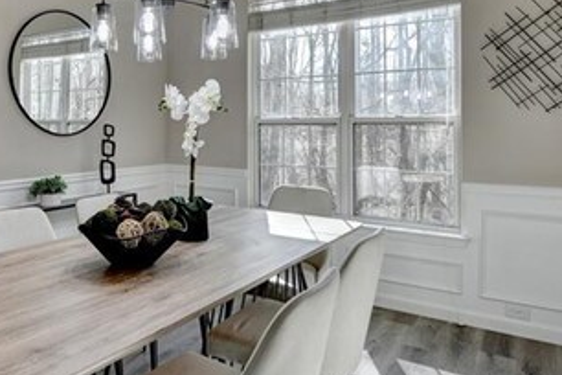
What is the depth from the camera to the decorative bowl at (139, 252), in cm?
166.8
